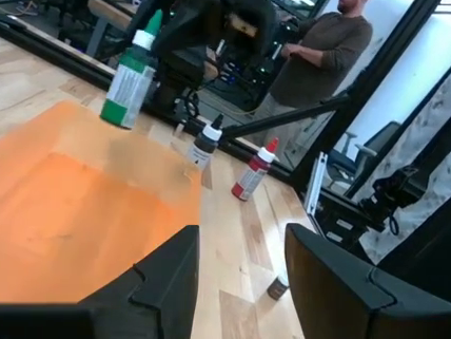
[request] Is the green-tipped bottle @ (138, 63) further left than the gripper is? Format: JSON
[reply] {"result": true}
[request] What forward distance along the gripper's pointing direction separates the fingertips from the green-tipped bottle @ (138, 63) (m)? Format: JSON
[reply] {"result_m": 0.263}
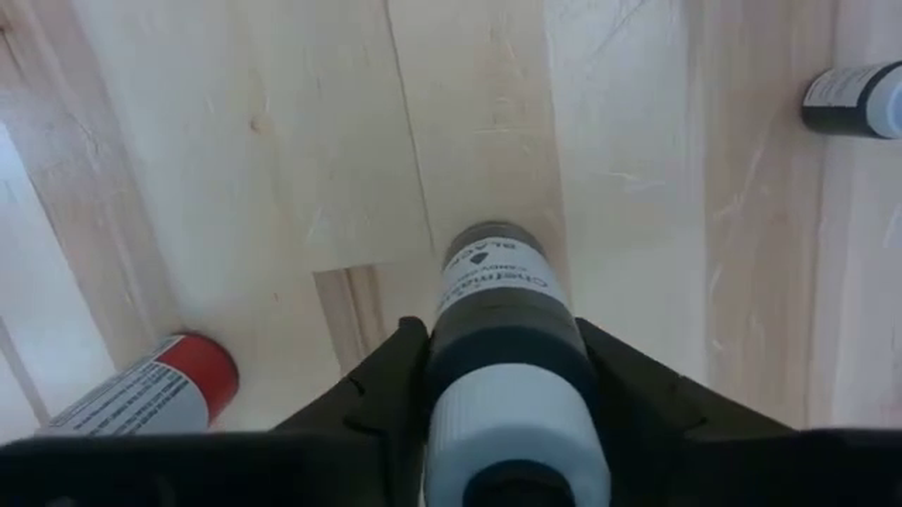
[request] Is the small bottle @ (853, 97) further left than the gripper is? Format: JSON
[reply] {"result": false}
[request] What forward distance along the gripper's pointing direction separates the fingertips from the small bottle @ (853, 97) (m)? Format: JSON
[reply] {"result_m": 0.025}
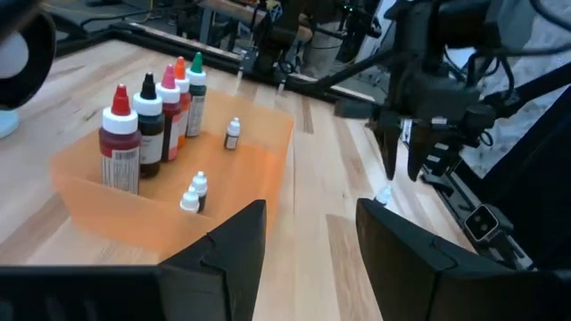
[request] Is the tiny white-capped bottle @ (233, 132) further left than the gripper is? Format: JSON
[reply] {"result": true}
[request] What forward distance along the gripper's pointing direction separates the fingertips from the tiny white-capped bottle @ (233, 132) (m)? Format: JSON
[reply] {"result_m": 0.321}
